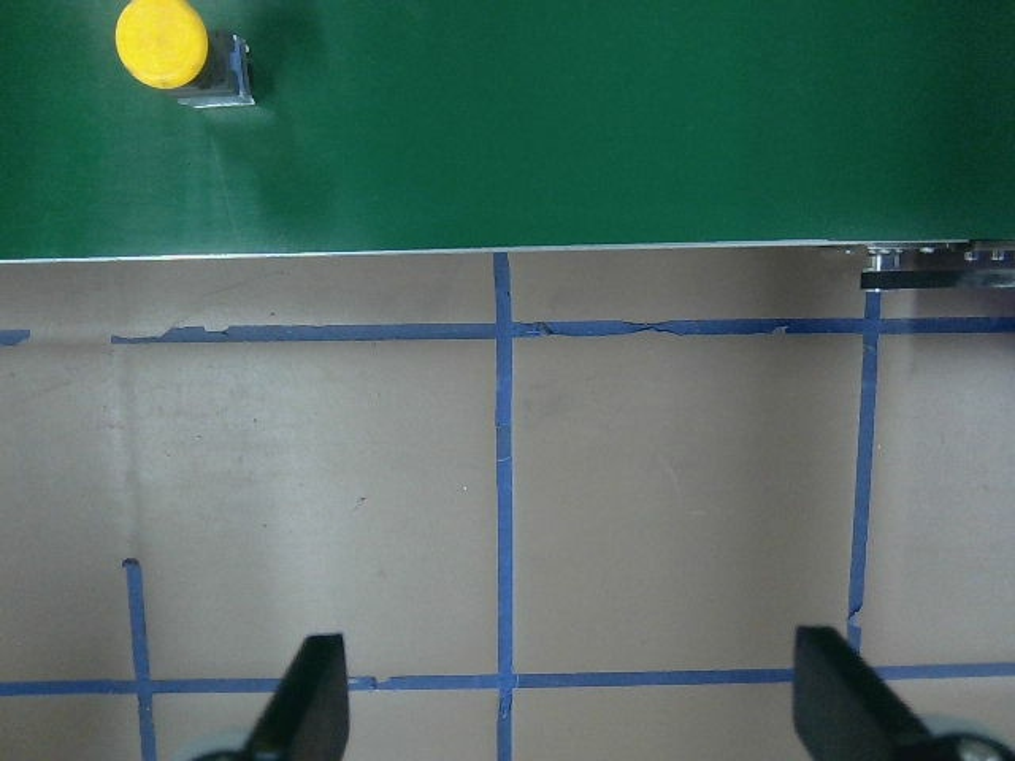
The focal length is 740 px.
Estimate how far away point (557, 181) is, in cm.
38.7
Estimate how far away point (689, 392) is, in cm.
48.3
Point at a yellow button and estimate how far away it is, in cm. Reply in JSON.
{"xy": [160, 32], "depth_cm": 33.0}
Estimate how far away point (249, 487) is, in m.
0.488
